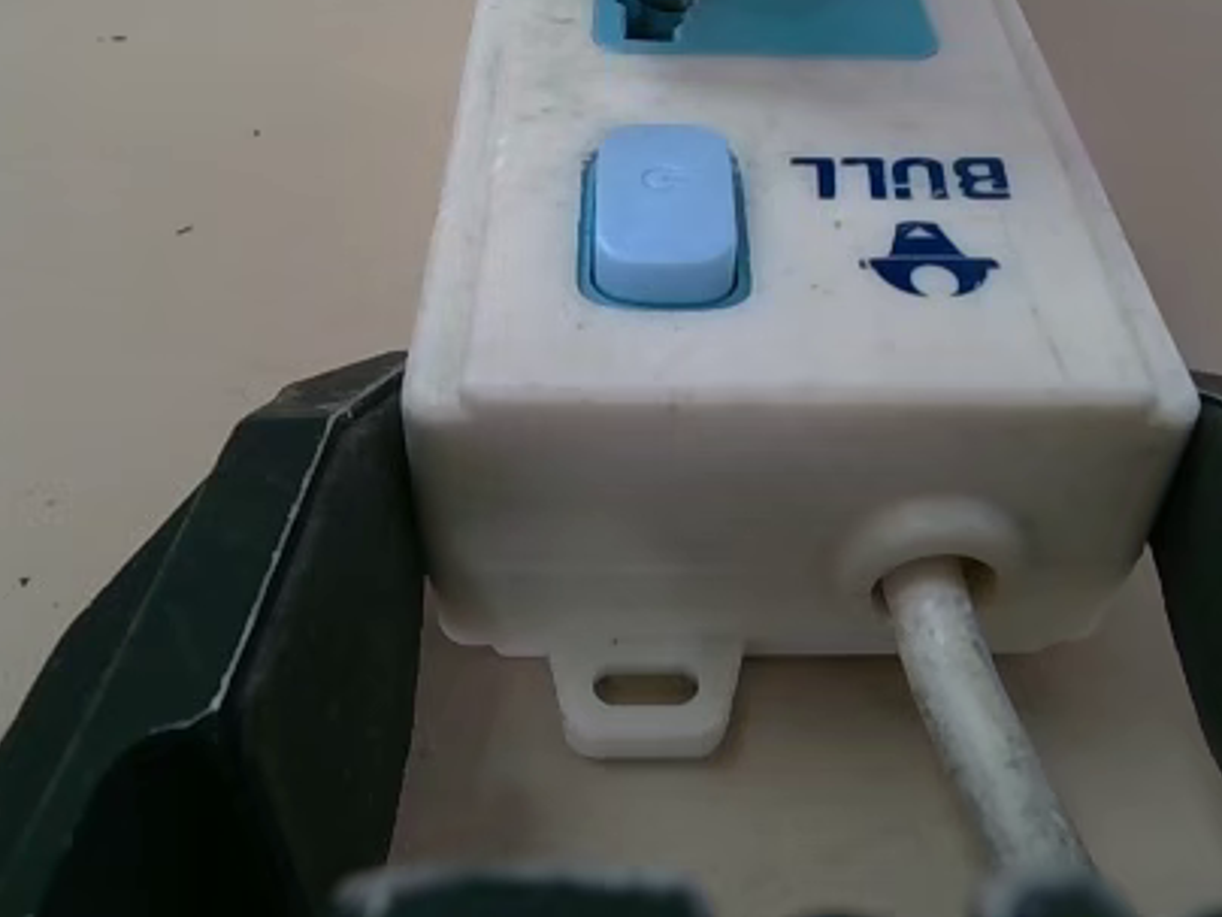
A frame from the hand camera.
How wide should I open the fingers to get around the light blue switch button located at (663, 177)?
About 1.0 centimetres

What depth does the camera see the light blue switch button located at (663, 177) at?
About 8.8 centimetres

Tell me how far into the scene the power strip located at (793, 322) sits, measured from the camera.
About 8.3 centimetres

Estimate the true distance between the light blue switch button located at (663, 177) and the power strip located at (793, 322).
About 1.5 centimetres

